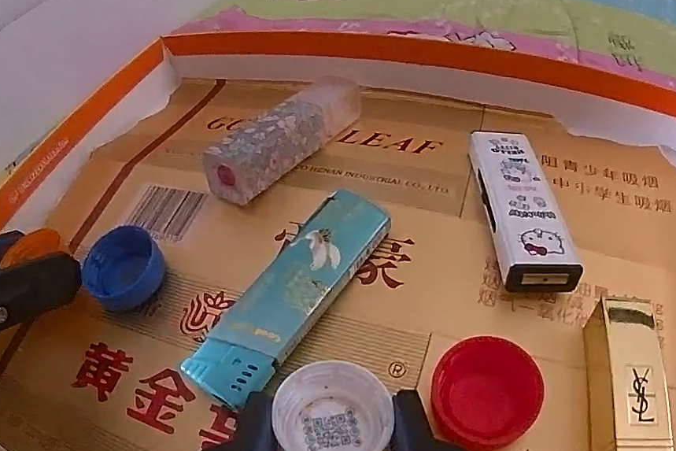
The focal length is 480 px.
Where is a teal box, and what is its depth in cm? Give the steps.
Position in the image: (255, 336)
Edge pixels: (262, 273), (316, 320)
Apparent size = √((316 - 262)² + (320 - 273)²) = 72 px
Real size ≈ 2.2 cm
Distance from the camera = focal length · real size / apparent size = 480 · 2.2 / 72 = 14.7 cm
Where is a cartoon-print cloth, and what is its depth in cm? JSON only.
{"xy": [508, 2], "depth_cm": 31.8}
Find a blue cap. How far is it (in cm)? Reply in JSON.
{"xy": [124, 265], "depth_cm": 16.5}
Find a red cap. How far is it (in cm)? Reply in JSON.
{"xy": [487, 386], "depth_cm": 12.7}
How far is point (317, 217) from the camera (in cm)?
15.8
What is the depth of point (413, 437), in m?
0.10
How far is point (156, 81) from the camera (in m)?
0.25
